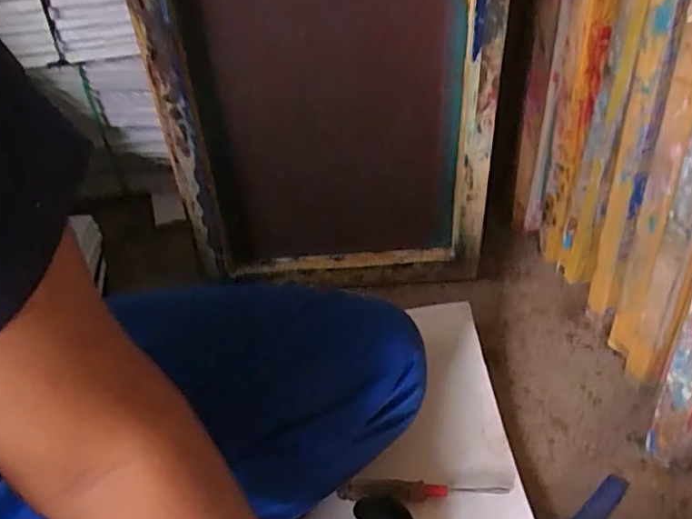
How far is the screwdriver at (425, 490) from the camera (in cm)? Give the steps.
Opposite edges: (344, 486), (507, 494)
Physical size across the view: about 16.7 cm
Size in pixels = sqrt((507 - 344)^2 + (494 - 486)^2) = 163 px
Focal length: about 570 px
Distance = focal length * physical size / size in pixels = 570 * 16.7 / 163 = 58.4 cm
